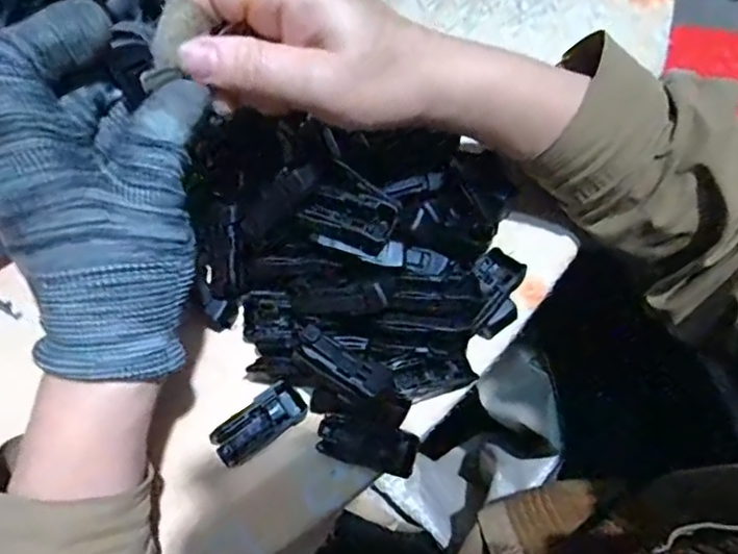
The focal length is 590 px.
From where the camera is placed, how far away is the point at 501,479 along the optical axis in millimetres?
547

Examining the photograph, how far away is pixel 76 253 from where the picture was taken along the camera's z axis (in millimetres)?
192

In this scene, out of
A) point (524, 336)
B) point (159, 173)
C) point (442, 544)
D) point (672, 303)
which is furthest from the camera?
point (524, 336)

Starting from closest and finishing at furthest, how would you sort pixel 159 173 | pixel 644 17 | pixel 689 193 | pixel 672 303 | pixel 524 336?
pixel 159 173 < pixel 689 193 < pixel 672 303 < pixel 644 17 < pixel 524 336

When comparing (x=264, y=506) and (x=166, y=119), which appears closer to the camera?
(x=166, y=119)

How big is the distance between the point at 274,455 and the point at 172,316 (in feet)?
0.346

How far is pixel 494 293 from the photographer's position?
289 mm

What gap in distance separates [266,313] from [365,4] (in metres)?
0.155

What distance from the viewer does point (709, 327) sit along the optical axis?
0.313 metres

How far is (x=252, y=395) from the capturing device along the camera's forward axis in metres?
0.300

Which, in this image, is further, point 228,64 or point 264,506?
point 264,506

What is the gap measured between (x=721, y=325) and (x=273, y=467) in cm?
23.9

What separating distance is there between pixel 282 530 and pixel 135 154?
0.182m

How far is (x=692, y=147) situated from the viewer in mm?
267

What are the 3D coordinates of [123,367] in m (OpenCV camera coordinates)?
(-0.086, 0.032, 0.207)

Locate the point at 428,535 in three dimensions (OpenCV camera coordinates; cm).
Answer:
(5.3, 22.9, 52.3)

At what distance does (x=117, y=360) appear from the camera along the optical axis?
20.6cm

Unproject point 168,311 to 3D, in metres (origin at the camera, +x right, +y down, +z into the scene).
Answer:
(-0.073, 0.013, 0.214)

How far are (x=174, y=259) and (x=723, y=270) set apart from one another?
0.259m

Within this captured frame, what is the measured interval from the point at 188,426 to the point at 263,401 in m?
0.043

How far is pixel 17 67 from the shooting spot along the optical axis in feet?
0.616

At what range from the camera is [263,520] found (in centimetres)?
28.0

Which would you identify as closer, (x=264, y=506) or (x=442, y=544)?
(x=264, y=506)
